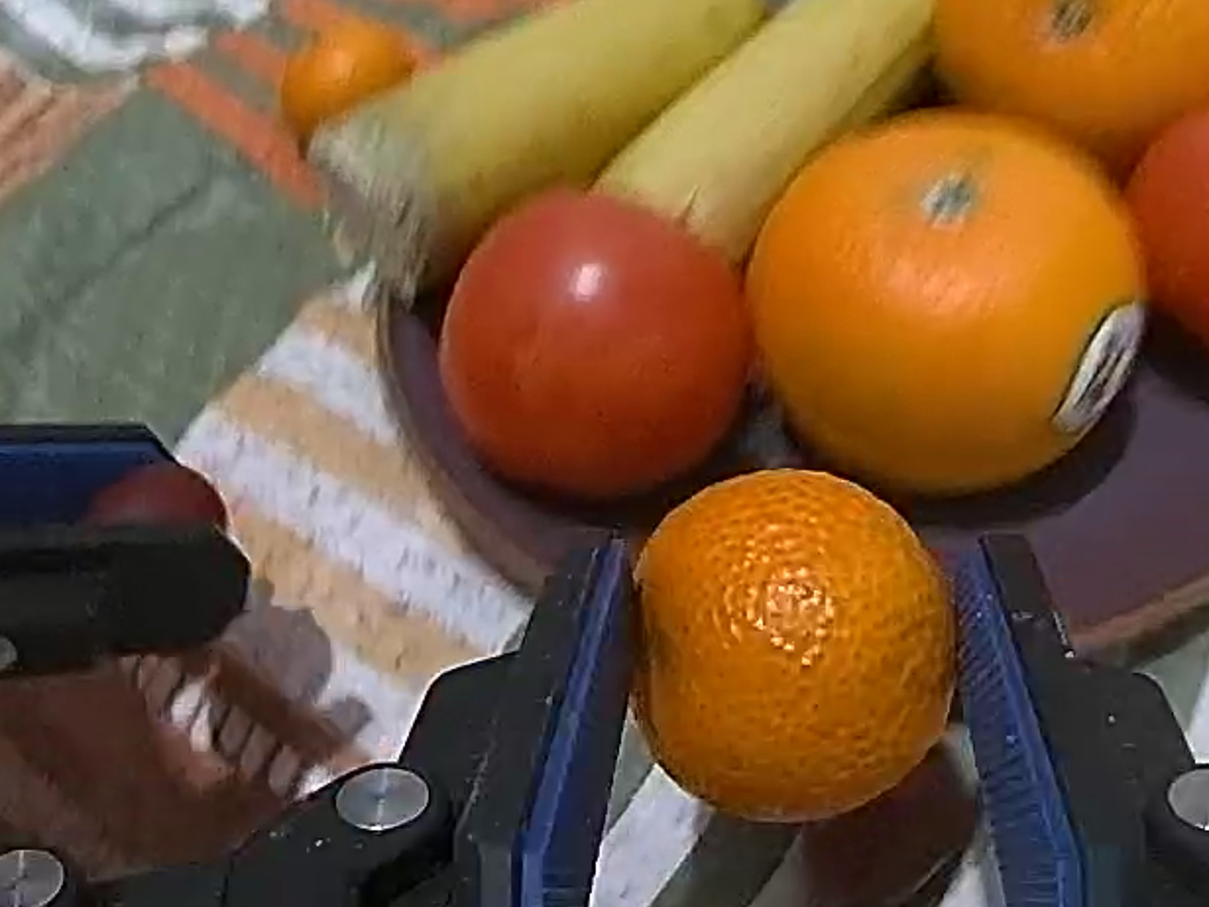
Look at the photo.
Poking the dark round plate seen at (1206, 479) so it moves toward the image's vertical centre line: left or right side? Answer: Right.
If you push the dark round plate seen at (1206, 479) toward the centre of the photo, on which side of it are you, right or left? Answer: Right.
